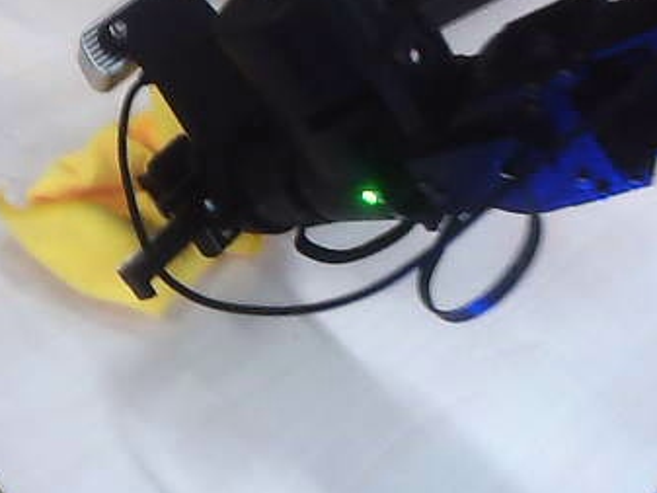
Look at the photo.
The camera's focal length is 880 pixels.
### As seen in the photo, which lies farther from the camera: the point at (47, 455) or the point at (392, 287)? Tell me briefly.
The point at (392, 287) is deeper.

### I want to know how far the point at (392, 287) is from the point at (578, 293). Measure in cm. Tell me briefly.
I get 11.3 centimeters.

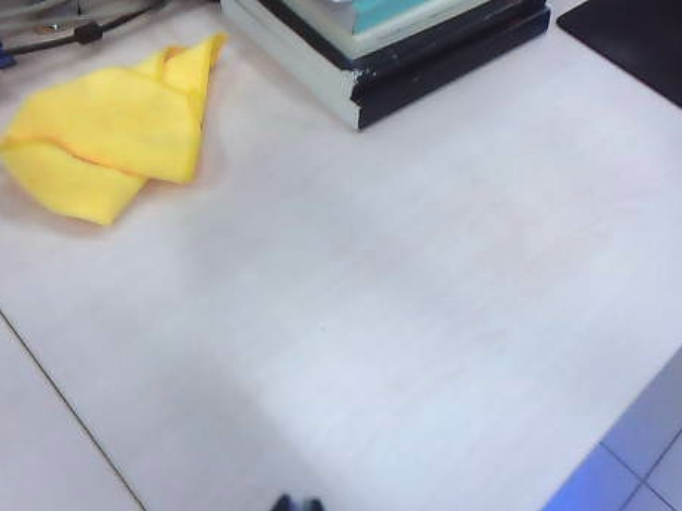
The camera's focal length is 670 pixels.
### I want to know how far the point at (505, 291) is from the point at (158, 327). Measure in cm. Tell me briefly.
I get 26.3 centimeters.

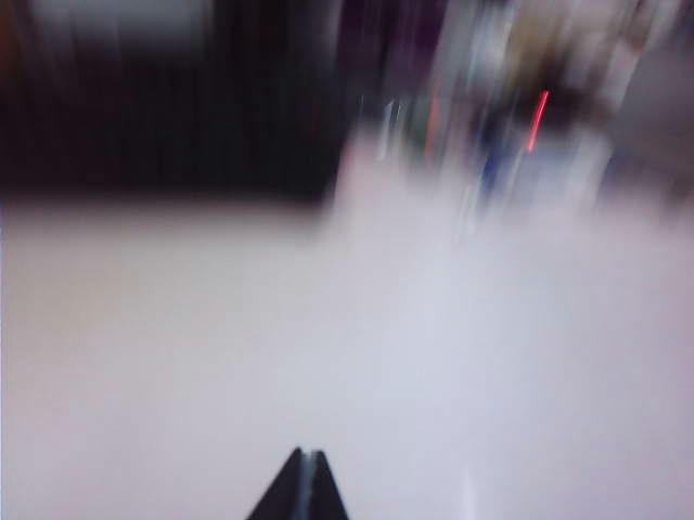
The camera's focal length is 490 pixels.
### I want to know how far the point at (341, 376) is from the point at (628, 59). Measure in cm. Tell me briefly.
I get 53.1 centimeters.

